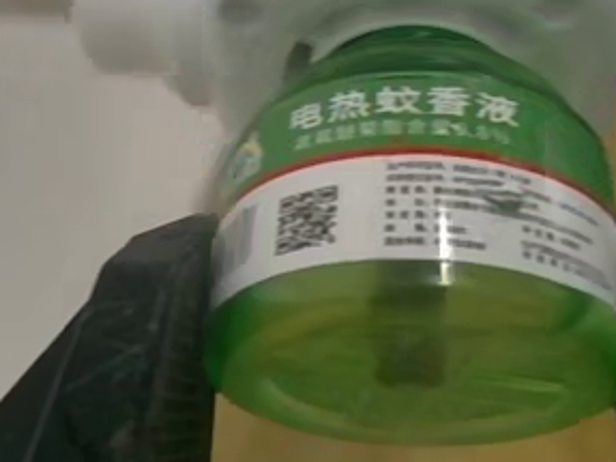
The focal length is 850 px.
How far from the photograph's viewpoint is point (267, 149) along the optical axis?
3.24 inches

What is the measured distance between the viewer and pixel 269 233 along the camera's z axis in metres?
0.077

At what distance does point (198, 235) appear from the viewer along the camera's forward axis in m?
0.087

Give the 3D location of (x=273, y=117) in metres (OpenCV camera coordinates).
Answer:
(-0.003, -0.011, 0.083)

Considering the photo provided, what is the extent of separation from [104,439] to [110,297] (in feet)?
0.055

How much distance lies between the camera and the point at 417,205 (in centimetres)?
7.3

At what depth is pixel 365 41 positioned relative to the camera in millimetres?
87

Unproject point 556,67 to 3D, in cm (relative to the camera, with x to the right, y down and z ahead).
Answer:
(2.9, -1.9, 9.6)

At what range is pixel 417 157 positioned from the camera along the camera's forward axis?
75 millimetres

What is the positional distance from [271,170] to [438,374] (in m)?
0.025

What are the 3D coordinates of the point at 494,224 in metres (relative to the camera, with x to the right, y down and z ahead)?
(0.016, -0.001, 0.072)

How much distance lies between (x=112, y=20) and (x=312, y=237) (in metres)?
0.052

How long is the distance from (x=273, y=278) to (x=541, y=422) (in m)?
0.034

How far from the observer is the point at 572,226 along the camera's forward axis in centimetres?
7.6

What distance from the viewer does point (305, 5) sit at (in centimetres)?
9.1

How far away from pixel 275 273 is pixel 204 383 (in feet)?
0.052

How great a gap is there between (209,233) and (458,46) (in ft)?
0.104

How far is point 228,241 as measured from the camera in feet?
0.268
